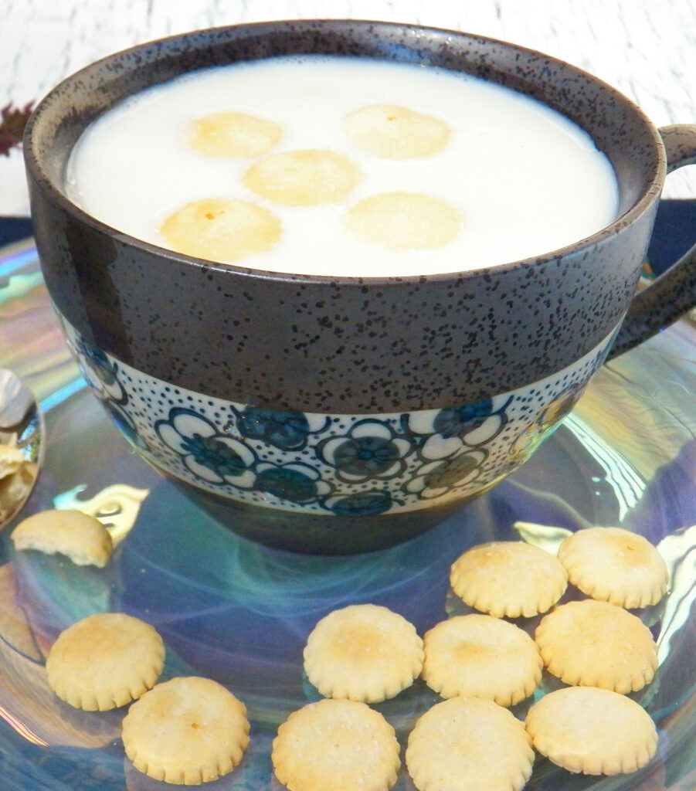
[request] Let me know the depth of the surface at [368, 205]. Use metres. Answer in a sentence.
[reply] From the lens, the surface at [368, 205] is about 0.289 m away.
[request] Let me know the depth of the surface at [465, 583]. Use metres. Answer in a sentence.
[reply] From the lens, the surface at [465, 583] is about 0.307 m away.
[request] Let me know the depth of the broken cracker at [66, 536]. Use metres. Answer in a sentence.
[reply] From the lens, the broken cracker at [66, 536] is about 0.310 m away.
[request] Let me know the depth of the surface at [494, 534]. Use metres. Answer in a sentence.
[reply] From the lens, the surface at [494, 534] is about 0.329 m away.
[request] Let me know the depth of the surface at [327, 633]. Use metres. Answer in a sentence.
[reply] From the lens, the surface at [327, 633] is about 0.294 m away.
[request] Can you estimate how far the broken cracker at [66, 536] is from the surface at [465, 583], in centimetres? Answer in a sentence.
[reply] Measured point to point, the surface at [465, 583] and the broken cracker at [66, 536] are 8.2 cm apart.
